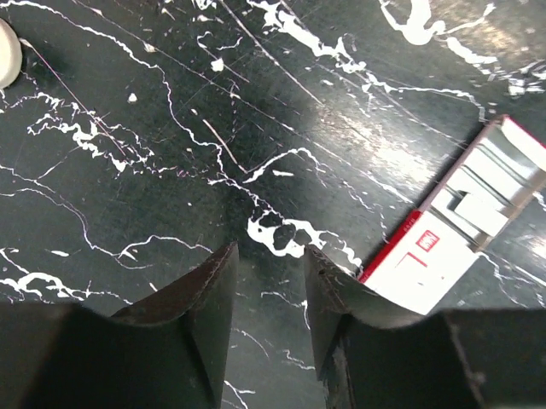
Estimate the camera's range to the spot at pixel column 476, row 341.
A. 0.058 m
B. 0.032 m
B

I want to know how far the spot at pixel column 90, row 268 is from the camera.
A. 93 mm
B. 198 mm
B

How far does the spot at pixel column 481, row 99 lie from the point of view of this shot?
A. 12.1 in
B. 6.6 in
B

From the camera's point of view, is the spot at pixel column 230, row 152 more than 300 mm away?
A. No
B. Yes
A

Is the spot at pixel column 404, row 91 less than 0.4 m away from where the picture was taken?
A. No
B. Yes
B

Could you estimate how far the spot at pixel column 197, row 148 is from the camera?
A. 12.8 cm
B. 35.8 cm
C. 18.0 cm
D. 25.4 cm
C

